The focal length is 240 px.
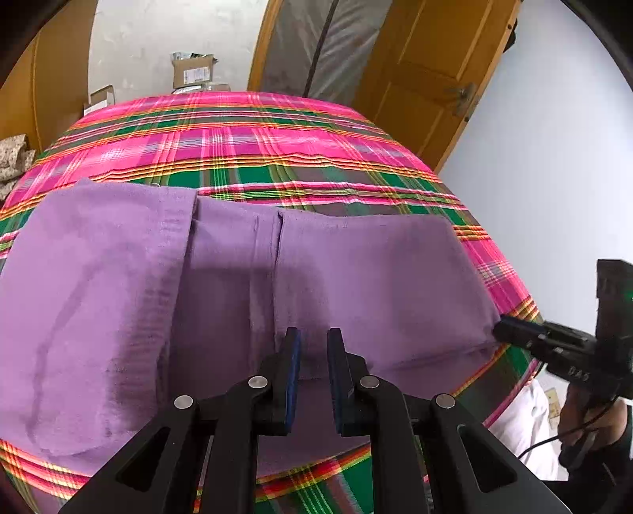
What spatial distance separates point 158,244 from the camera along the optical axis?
0.12m

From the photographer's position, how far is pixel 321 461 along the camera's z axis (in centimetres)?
10.2

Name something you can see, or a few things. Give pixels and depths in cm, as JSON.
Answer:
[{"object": "bed", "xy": [276, 157], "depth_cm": 28.2}, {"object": "purple garment", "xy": [376, 276], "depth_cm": 16.8}, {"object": "orange door", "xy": [431, 79], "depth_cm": 83.8}]

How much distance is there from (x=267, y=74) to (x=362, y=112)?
0.72 meters

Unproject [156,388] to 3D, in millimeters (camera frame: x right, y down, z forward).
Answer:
(-76, 56, 88)

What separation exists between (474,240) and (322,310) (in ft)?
0.94

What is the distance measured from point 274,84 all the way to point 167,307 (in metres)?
1.75

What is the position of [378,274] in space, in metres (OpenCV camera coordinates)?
(0.045, 0.003, 0.170)

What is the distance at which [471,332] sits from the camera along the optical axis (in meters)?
0.17

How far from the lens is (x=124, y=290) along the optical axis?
101mm

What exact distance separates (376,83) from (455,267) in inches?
65.96

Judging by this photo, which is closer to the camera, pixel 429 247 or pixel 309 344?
pixel 309 344

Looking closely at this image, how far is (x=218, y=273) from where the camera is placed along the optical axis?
0.14 m

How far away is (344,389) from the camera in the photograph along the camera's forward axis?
2.96 inches

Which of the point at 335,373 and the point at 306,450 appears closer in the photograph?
the point at 335,373

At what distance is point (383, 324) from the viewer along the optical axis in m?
0.15

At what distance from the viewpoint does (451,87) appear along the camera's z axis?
0.75 m

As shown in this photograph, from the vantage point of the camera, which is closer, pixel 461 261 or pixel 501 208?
pixel 461 261
